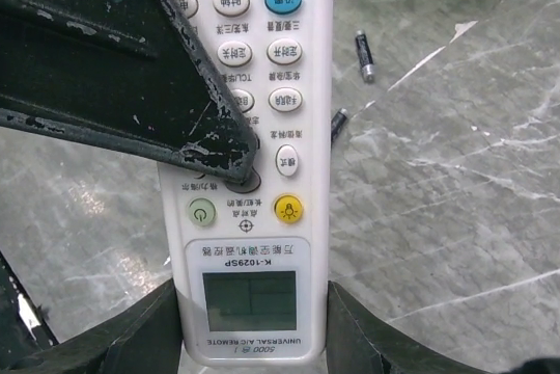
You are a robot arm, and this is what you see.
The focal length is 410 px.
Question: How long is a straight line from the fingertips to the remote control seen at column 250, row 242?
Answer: 3.4 cm

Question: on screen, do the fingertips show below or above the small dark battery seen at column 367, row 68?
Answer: Below

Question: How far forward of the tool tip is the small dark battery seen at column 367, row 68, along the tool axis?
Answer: 24.1 cm

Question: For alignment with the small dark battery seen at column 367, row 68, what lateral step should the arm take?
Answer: Right: 8.5 cm

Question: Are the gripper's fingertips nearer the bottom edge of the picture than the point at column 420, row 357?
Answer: No

